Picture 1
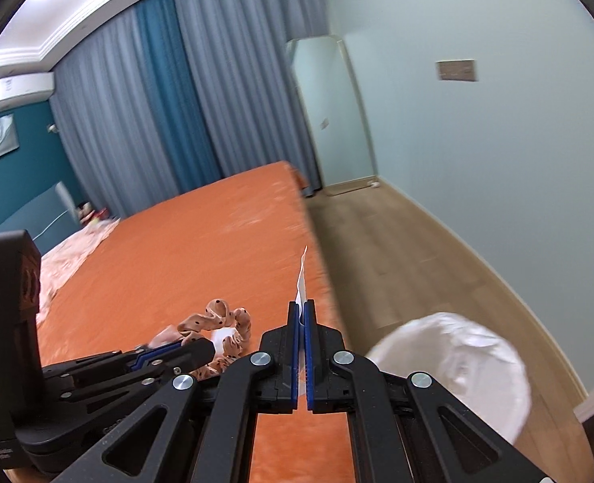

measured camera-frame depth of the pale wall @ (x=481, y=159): 80cm
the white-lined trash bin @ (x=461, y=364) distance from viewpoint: 32cm
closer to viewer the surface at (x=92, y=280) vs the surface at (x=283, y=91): The surface at (x=92, y=280)
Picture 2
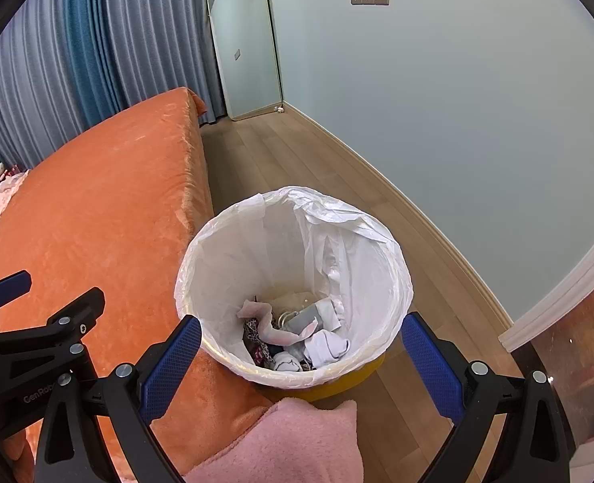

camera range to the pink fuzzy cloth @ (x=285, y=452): 16cm
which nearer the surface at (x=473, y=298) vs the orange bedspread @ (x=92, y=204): The orange bedspread @ (x=92, y=204)
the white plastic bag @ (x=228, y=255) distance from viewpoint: 35cm
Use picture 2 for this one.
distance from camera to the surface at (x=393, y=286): 25cm
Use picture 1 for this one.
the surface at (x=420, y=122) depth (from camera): 118cm
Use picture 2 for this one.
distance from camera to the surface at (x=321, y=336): 38cm
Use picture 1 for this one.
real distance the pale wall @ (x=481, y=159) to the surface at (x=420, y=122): 51cm
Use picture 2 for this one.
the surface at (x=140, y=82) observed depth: 138cm
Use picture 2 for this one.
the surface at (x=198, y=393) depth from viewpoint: 21cm
